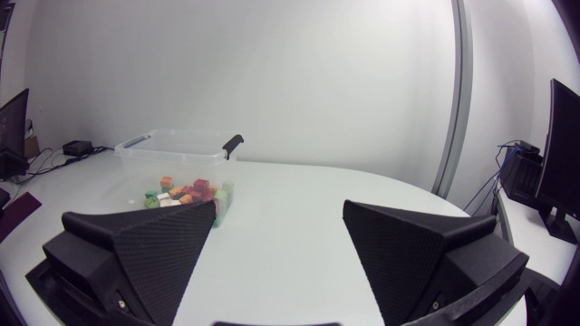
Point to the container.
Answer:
(177,148)

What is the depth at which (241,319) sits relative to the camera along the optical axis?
0.722ft

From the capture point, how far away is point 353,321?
8.36 inches

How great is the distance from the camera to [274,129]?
76.9cm

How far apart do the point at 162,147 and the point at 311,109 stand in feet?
1.70

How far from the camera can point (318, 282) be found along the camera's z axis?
0.29 m

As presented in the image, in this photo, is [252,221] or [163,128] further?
[163,128]

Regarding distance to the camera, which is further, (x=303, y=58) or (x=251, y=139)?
(x=251, y=139)

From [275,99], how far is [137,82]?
638mm

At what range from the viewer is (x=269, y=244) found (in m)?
0.38

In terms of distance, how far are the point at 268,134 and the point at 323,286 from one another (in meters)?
0.58

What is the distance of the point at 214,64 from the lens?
2.283 ft

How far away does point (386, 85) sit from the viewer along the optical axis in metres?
0.69

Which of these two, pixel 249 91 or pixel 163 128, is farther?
pixel 163 128

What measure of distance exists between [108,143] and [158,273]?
1.21 metres

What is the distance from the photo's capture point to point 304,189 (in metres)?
0.61

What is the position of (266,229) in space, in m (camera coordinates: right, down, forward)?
(-0.033, 0.168, 0.429)

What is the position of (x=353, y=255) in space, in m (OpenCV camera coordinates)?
(0.142, 0.203, 0.352)
